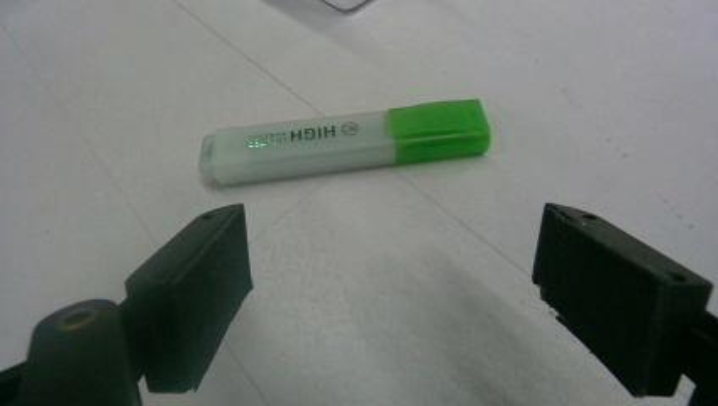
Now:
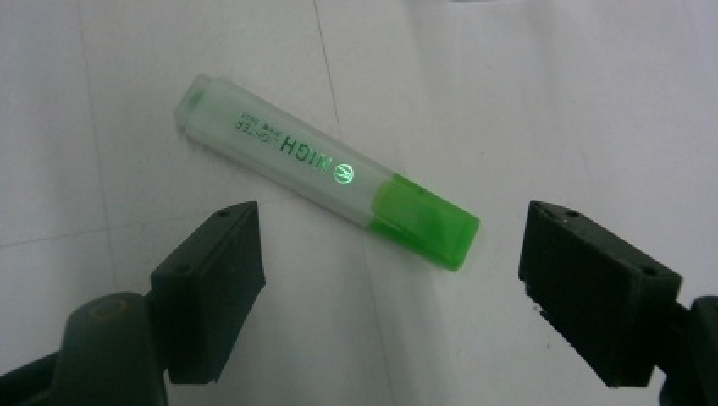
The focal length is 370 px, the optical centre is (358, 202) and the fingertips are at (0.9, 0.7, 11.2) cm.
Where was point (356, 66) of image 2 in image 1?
[313, 81]
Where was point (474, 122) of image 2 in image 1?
[423, 60]
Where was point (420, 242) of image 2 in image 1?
[445, 136]
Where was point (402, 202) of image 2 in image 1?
[408, 119]
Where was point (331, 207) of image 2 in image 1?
[358, 160]
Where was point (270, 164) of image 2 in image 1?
[290, 155]
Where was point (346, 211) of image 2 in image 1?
[370, 154]
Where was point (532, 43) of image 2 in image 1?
[423, 3]
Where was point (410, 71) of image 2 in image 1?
[353, 62]
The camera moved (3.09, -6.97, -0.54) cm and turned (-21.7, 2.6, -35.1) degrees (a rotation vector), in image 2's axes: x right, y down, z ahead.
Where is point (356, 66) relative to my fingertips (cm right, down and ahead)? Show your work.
Same point in image 1: (313, 81)
Lens distortion: small
Without the rotation = (313, 81) rotated by (21.7, -2.6, 35.1) degrees = (430, -108)
Parallax in y = -108 - 66 = -174 px
Pixels from centre = -108 - 202 = -310 px
Depth = (focal length × move down - pixels from centre × move ahead) / parallax = (370 × (-6.97) - (-310) × (-0.54)) / (-174) = (-2578.9 - 167.4) / (-174) = -2746.3 / (-174) = 15.8 cm
Right of the camera = (x - centre x) × depth / focal length = (356 - 358) × 15.8 / 370 = -0.1 cm
Down from the camera = (y - centre y) × depth / focal length = (66 - 202) × 15.8 / 370 = -5.8 cm
Offset = (right, down, depth) - fingertips = (-0.1, -5.8, 15.8) - (0.9, 0.7, 11.2) = (-1.0, -6.5, 4.6) cm
Between the fingers? no
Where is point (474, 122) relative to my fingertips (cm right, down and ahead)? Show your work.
Same point in image 1: (423, 60)
Lens distortion: small
Without the rotation = (423, 60) rotated by (21.7, -2.6, 35.1) degrees = (551, -44)
Parallax in y = -44 - 122 = -166 px
Pixels from centre = -44 - 202 = -246 px
Depth = (focal length × move down - pixels from centre × move ahead) / parallax = (370 × (-6.97) - (-246) × (-0.54)) / (-166) = (-2578.9 - 132.84) / (-166) = -2711.74 / (-166) = 16.3 cm
Right of the camera = (x - centre x) × depth / focal length = (474 - 358) × 16.3 / 370 = 5.1 cm
Down from the camera = (y - centre y) × depth / focal length = (122 - 202) × 16.3 / 370 = -3.5 cm
Offset = (right, down, depth) - fingertips = (5.1, -3.5, 16.3) - (0.9, 0.7, 11.2) = (4.2, -4.2, 5.1) cm
Between the fingers? no
